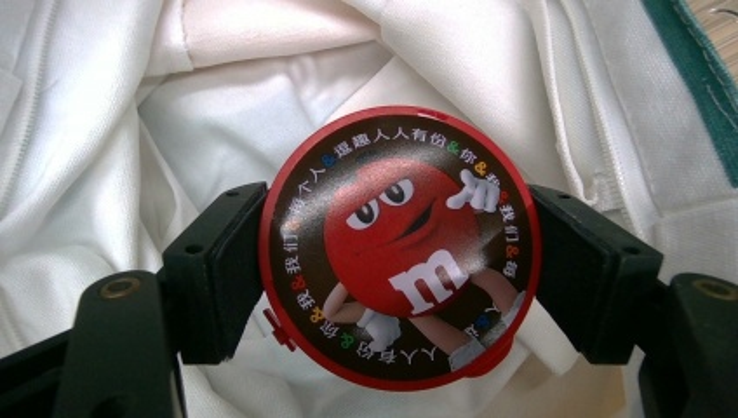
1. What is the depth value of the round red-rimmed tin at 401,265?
80 mm
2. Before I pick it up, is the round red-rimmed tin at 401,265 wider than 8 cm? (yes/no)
no
